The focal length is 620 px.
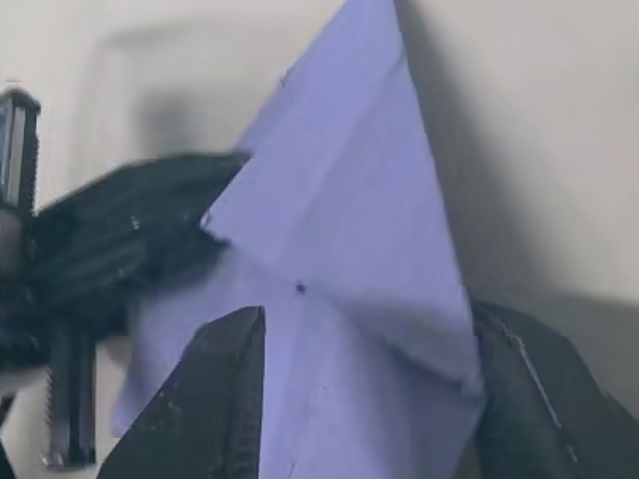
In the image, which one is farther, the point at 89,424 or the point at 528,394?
the point at 89,424

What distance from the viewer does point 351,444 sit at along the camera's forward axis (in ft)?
0.35

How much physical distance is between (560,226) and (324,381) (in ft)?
0.16

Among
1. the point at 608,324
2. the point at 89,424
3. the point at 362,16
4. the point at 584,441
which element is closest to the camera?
the point at 584,441

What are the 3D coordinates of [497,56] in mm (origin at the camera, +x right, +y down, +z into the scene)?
(30, -31, 107)

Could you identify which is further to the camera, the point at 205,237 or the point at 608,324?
the point at 205,237

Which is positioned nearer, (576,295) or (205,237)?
(576,295)

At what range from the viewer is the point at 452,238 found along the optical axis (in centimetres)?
10.1

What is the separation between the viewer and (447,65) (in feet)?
0.38

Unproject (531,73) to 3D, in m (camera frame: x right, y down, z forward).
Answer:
(0.034, -0.027, 0.100)

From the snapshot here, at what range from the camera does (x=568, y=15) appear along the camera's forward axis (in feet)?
0.32

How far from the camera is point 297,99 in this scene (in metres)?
0.13

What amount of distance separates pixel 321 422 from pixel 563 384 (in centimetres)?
5.6

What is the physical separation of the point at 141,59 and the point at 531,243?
0.17 meters

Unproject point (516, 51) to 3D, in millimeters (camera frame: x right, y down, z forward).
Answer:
(32, -31, 103)

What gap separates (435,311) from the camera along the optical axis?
0.283 feet

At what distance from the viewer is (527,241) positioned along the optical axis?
9.8 centimetres

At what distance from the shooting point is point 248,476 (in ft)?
0.25

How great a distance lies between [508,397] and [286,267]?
0.182ft

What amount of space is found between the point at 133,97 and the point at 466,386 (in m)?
0.18

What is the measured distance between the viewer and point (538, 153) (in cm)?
9.8

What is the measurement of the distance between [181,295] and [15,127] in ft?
0.23

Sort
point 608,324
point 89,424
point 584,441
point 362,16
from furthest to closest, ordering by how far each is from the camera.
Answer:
point 89,424 → point 362,16 → point 608,324 → point 584,441
